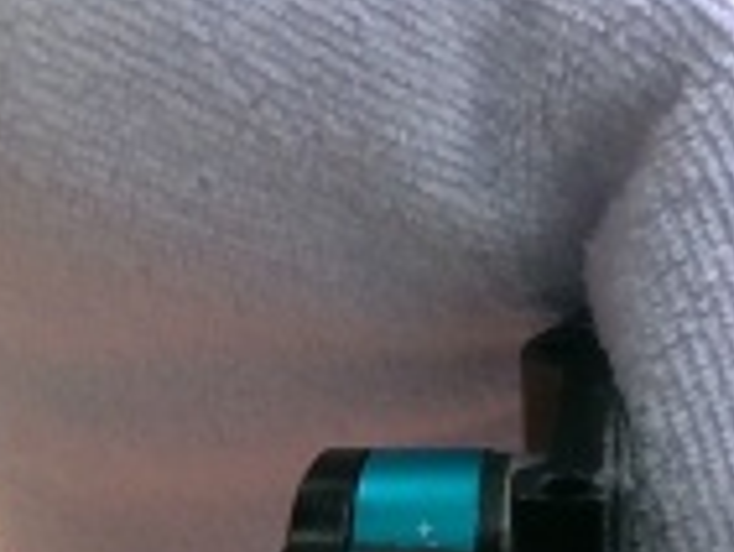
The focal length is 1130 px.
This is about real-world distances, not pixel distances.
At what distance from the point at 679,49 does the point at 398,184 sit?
0.024 meters

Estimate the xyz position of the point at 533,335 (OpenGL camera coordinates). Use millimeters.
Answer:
(14, -5, -95)

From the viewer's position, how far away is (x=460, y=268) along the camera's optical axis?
9.4 centimetres

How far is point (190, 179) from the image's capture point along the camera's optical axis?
9.7 centimetres

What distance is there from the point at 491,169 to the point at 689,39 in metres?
0.018

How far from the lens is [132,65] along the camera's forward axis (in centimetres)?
9.5

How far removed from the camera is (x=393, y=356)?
0.101m

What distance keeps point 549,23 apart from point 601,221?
16 millimetres

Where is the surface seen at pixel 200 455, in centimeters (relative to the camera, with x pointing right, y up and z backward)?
(-1.5, -1.8, -11.5)

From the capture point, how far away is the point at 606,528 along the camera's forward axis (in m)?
0.073

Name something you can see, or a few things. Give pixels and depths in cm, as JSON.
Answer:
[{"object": "towel", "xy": [382, 127], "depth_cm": 9.1}]

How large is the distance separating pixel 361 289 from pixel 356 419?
16 mm

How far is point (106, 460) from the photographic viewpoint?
120mm

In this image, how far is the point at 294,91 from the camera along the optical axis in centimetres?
9.2

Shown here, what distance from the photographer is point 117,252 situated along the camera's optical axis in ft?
0.333
